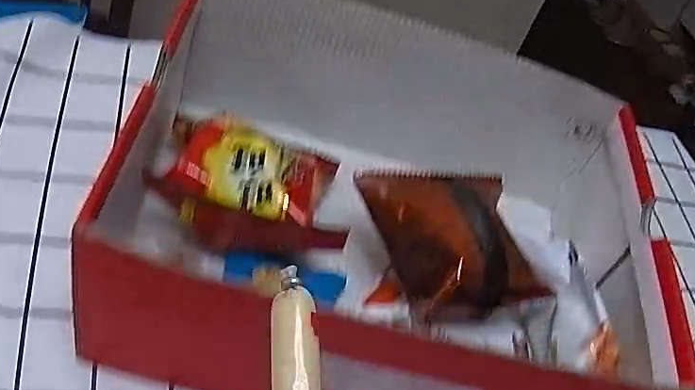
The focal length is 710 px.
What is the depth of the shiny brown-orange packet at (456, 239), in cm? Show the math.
Actual size ≈ 8.2 cm
Opposite edges: (434, 173), (483, 319)
Size in the image = √((483 - 434)² + (319 - 173)²) = 154 px
Depth = focal length × actual size / size in the image = 710 × 8.2 / 154 = 37.8 cm
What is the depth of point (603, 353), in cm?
33.1
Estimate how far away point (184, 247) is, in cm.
38.8
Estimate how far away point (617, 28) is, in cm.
236.2
